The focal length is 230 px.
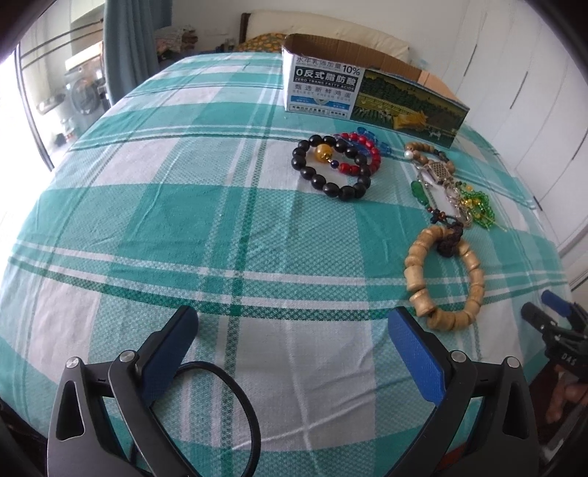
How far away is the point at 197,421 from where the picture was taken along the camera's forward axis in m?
0.08

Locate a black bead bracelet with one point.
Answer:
(331,167)

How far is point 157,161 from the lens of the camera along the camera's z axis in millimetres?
178

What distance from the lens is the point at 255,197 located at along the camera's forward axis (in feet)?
0.54

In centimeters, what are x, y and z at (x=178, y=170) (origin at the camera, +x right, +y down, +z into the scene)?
(-9.9, -6.4, 17.4)

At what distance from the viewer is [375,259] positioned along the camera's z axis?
0.15m

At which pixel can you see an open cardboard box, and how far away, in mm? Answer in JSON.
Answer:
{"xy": [368, 92], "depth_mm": 227}

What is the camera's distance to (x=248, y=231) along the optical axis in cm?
14.8

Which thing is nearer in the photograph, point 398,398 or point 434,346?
point 434,346

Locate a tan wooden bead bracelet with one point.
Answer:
(445, 279)

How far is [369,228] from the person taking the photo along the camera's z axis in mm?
164

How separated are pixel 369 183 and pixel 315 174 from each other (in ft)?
0.15

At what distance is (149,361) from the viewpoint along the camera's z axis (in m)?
0.06

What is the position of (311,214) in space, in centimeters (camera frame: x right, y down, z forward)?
(1.4, -2.0, 16.4)

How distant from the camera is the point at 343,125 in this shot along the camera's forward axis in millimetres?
257

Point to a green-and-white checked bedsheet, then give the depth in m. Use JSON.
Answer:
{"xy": [184, 220], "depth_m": 0.146}

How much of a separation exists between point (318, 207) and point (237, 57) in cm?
60.2

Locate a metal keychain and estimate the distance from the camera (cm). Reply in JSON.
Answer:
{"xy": [439, 174], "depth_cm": 21.5}

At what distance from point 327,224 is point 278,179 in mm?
57

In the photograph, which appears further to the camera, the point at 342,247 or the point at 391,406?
the point at 342,247

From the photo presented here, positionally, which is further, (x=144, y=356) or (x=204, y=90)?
(x=204, y=90)

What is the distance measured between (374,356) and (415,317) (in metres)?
0.04
